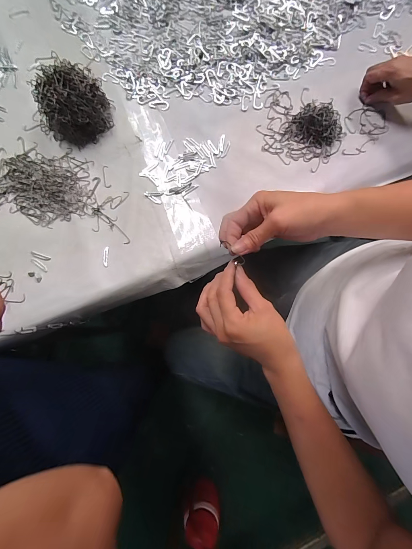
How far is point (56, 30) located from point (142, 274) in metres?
0.541

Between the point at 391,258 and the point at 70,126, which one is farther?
the point at 70,126

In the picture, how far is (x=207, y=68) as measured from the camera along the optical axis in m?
0.502

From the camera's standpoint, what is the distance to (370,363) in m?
0.219

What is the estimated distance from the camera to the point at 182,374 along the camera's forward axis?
60.8 cm

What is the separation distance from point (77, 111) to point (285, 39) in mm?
425

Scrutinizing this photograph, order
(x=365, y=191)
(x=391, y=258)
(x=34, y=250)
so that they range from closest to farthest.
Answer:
(x=365, y=191)
(x=391, y=258)
(x=34, y=250)

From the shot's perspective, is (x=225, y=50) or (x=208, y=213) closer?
(x=208, y=213)

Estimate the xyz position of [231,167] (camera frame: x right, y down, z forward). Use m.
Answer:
(0.046, -0.194, 0.475)

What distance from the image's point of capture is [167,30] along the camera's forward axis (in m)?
0.526

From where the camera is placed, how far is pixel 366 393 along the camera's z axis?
8.53 inches

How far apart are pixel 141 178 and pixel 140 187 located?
1.8 cm

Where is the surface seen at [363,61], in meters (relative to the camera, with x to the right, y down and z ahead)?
(0.308, -0.417, 0.510)

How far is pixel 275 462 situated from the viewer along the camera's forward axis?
115.9 cm

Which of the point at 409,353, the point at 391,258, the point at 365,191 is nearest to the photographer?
the point at 409,353

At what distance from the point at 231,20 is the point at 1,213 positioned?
1.910 feet

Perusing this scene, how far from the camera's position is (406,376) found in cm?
18.6

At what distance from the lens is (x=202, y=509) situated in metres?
0.930

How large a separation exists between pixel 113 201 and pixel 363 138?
0.467 m

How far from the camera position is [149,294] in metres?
0.460

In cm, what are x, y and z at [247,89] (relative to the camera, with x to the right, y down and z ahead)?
(7.9, -35.5, 50.1)

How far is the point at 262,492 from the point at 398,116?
4.303 ft

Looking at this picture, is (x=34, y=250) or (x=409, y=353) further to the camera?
(x=34, y=250)
